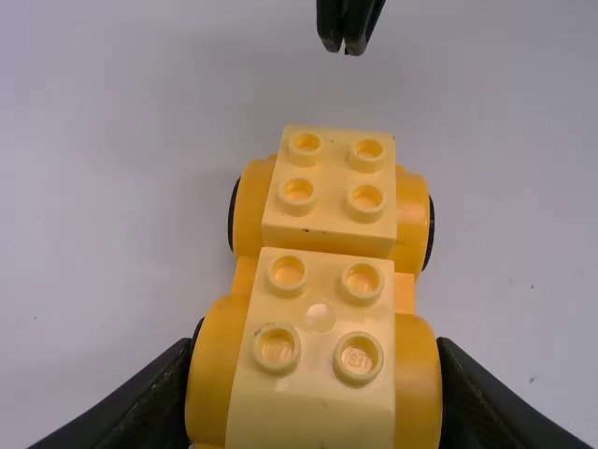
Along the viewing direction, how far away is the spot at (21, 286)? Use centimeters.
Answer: 12.0 cm
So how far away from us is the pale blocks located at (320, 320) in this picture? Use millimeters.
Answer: 76 mm
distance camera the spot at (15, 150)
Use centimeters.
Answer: 15.1 cm
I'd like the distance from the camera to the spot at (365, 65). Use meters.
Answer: 0.189 m
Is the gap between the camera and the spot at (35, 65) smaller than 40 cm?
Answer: yes
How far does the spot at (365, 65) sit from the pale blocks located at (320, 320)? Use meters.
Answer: 0.156 m
